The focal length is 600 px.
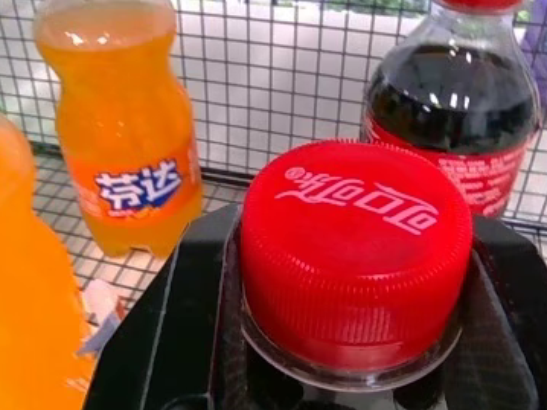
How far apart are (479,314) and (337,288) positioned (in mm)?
18

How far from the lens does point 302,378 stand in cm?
7.8

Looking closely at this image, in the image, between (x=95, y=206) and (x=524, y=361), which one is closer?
(x=524, y=361)

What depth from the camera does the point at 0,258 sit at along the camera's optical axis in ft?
0.624

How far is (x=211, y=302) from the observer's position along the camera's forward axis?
0.070 meters

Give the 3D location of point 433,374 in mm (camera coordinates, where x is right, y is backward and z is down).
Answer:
(21, -81, 23)

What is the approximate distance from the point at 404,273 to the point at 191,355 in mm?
26

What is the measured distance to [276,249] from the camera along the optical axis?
74 mm

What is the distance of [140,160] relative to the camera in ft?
0.997

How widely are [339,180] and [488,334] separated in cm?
2.9

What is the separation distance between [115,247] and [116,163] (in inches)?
2.45

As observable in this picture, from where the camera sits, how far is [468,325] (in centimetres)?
7.6

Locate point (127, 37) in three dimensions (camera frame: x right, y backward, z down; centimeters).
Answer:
(-6.6, -26.4, -7.5)

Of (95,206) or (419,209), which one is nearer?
(419,209)

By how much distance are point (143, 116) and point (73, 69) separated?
0.134ft

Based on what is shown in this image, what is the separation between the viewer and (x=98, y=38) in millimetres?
261

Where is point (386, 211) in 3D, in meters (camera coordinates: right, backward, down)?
(0.015, -0.081, 0.001)

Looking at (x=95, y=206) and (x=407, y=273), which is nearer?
(x=407, y=273)

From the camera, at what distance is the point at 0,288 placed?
19.5 centimetres

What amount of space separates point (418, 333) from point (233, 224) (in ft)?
0.095

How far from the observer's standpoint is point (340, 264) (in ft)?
0.234
